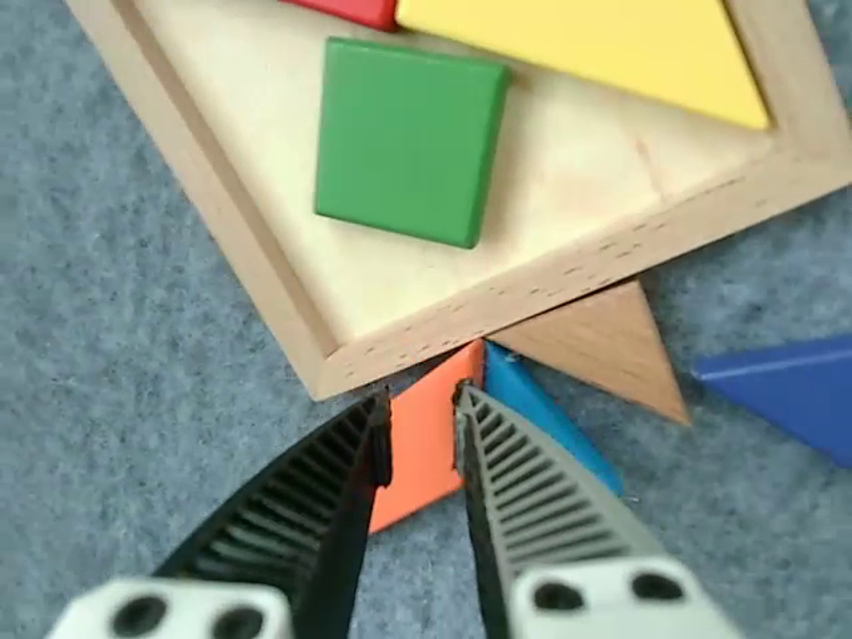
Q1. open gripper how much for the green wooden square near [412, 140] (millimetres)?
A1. 35 millimetres

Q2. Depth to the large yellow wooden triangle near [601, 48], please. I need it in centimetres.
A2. 10.3 centimetres

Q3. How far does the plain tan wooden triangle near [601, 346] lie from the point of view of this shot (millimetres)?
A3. 124 millimetres

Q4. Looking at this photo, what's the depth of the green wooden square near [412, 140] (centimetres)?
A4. 11.7 centimetres

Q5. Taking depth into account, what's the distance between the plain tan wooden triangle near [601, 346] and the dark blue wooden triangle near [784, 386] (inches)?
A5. 1.4 inches

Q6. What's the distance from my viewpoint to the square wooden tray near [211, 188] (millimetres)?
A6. 134 millimetres

